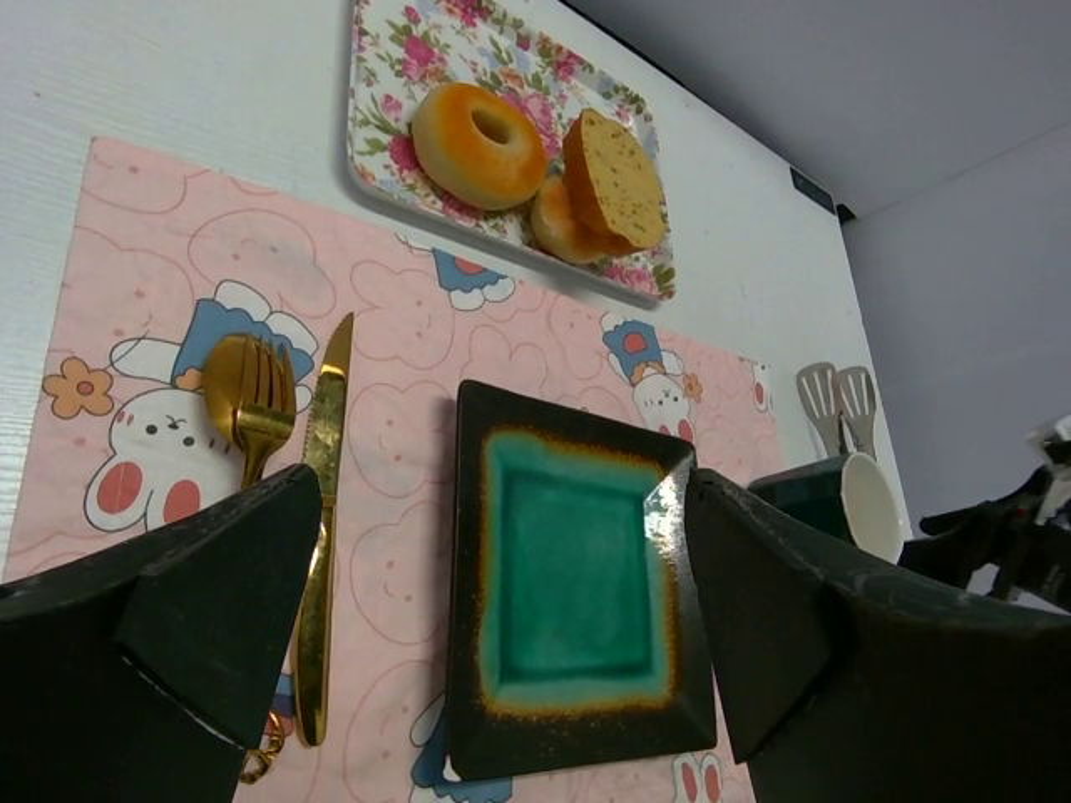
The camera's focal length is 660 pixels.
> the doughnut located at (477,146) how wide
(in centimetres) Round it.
9 centimetres
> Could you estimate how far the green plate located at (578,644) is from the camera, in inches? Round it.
16 inches
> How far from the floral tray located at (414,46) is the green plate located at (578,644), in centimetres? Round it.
42 centimetres
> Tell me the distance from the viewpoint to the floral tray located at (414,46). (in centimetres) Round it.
46 centimetres
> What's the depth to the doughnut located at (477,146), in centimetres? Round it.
41 centimetres
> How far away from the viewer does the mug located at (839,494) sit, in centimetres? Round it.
44 centimetres
